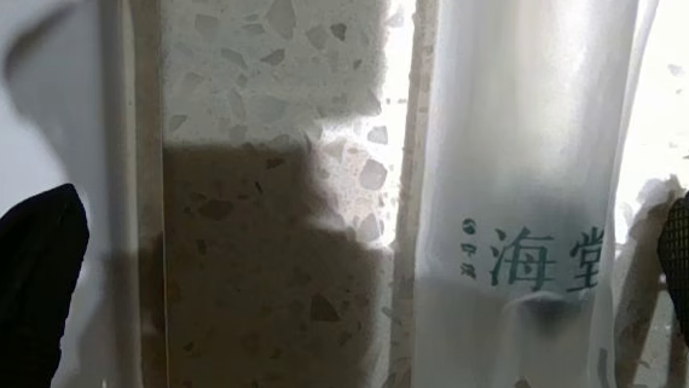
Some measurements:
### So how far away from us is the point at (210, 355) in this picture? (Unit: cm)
roughly 13.6 cm

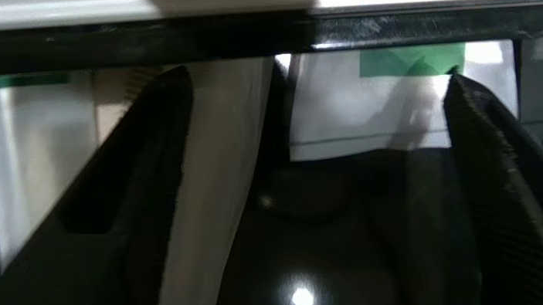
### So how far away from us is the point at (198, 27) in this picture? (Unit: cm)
roughly 11.6 cm

